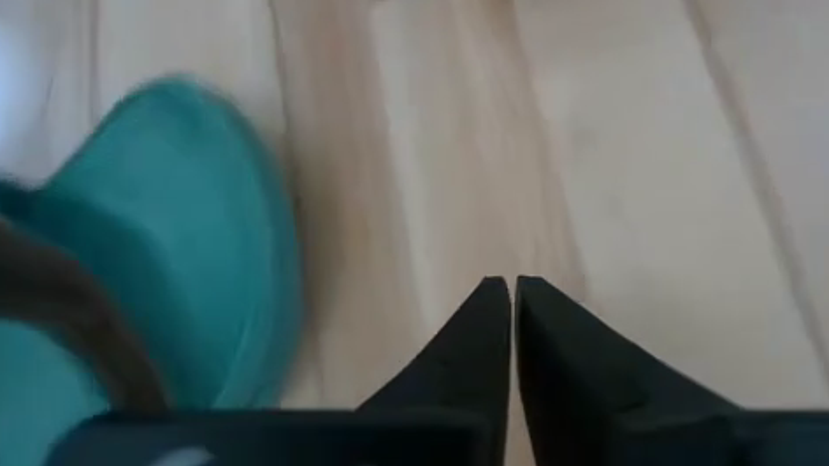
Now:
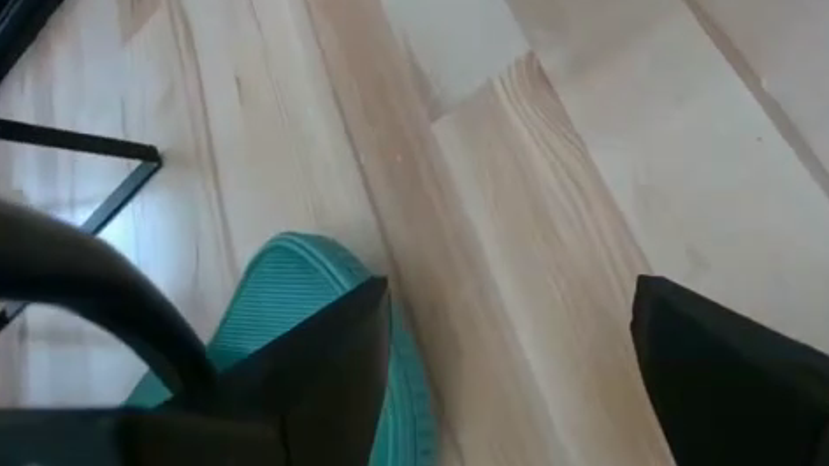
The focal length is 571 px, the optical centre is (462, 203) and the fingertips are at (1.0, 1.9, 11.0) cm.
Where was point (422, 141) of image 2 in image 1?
[354, 20]
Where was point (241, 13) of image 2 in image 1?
out of view
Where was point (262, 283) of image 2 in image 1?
[130, 126]
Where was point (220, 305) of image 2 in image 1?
[69, 145]
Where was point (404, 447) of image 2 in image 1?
[266, 317]
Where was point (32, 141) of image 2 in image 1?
out of view
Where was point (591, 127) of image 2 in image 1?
[540, 53]
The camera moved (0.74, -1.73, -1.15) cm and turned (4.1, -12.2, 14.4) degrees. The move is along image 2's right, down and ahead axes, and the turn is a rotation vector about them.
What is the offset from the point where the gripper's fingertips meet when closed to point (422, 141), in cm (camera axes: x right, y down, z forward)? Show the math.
Same point in image 1: (354, 20)
Lens distortion: small
Corrected for the turn = (354, 20) rotated by (-4.1, 12.2, -14.4) degrees = (441, 84)
Disparity in y = 84 - 141 = -57 px
Pixels from centre = 84 - 203 = -119 px
Depth = (focal length * move down - pixels from centre * move ahead) / disparity = (571 * (-1.73) - (-119) * (-1.15)) / (-57) = (-987.83 - 136.85) / (-57) = -1124.68 / (-57) = 19.7 cm
Right of the camera = (x - centre x) * depth / focal length = (422 - 462) * 19.7 / 571 = -1.4 cm
Down from the camera = (y - centre y) * depth / focal length = (141 - 203) * 19.7 / 571 = -2.1 cm
Offset = (right, down, depth) - fingertips = (-1.4, -2.1, 19.7) - (1.0, 1.9, 11.0) = (-2.4, -4.0, 8.7) cm
If I closed now, would that point be between the fingertips? no
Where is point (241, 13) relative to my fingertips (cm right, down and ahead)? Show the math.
Same point in image 1: out of view, so can't triangulate
Depth by eye ≈ 28.5 cm
Right of the camera = (x - centre x) * depth / focal length = (241 - 462) * 28.5 / 571 = -11.0 cm
Down from the camera = (y - centre y) * depth / focal length = (13 - 203) * 28.5 / 571 = -9.5 cm
Offset = (right, down, depth) - fingertips = (-11.0, -9.5, 28.5) - (1.0, 1.9, 11.0) = (-12.0, -11.4, 17.5) cm
If I closed now, would that point be between the fingertips? no
